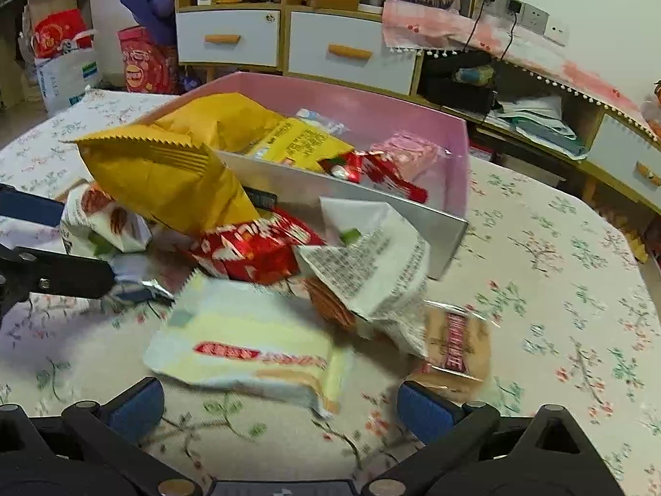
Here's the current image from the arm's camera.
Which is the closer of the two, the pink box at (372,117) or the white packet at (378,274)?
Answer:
The white packet
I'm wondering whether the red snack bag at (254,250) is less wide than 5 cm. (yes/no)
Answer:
Yes
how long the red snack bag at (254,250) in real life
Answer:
6.3 cm
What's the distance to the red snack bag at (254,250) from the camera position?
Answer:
17.2 cm
